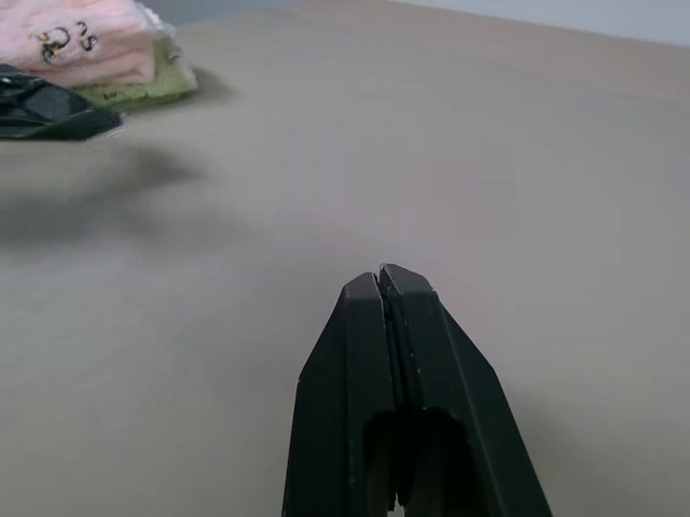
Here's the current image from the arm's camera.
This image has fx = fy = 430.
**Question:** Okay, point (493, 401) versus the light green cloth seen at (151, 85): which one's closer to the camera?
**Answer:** point (493, 401)

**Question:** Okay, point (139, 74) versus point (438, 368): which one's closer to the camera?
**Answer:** point (438, 368)

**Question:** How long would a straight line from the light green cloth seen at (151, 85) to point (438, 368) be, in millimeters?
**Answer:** Best guess: 417 mm.

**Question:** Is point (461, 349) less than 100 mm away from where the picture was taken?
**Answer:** Yes.

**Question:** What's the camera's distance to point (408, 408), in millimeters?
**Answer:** About 60 mm.

